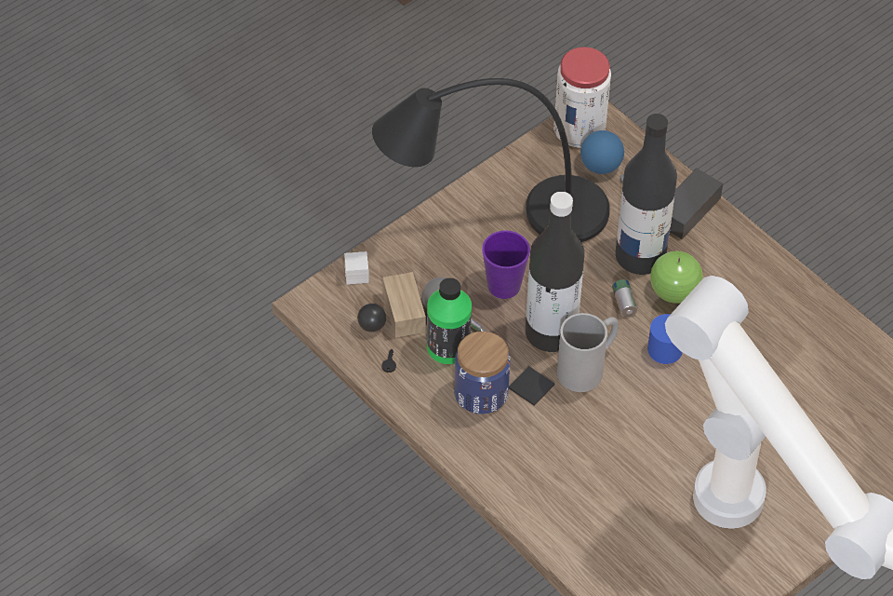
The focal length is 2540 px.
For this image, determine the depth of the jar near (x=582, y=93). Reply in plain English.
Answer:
From the lens, the jar near (x=582, y=93) is about 379 cm away.
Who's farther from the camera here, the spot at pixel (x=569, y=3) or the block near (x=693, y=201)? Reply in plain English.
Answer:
For the spot at pixel (x=569, y=3) versus the block near (x=693, y=201), the deeper object is the spot at pixel (x=569, y=3).
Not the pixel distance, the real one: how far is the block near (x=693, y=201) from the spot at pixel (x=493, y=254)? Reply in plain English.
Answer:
Straight-line distance, the block near (x=693, y=201) to the spot at pixel (x=493, y=254): 32 cm.
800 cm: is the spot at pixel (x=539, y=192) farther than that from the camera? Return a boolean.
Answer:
false
